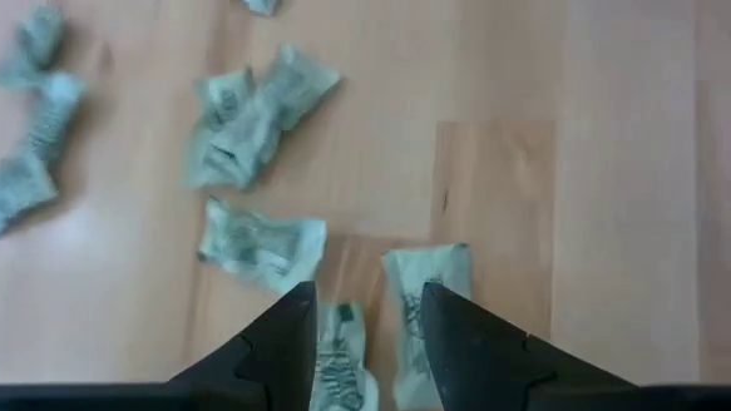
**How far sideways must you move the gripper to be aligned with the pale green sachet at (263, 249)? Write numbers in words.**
Left by four centimetres

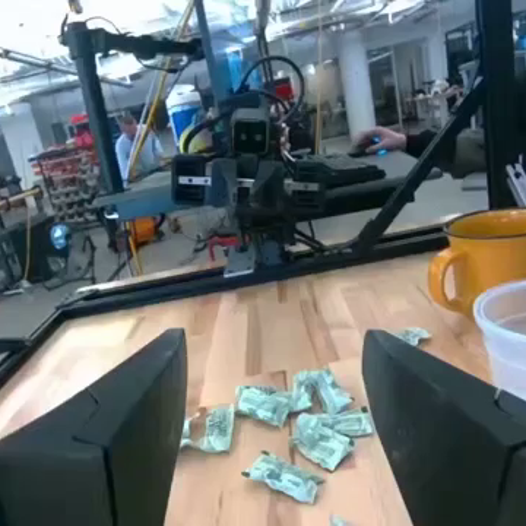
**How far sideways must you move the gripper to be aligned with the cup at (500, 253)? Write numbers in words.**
Right by twenty centimetres

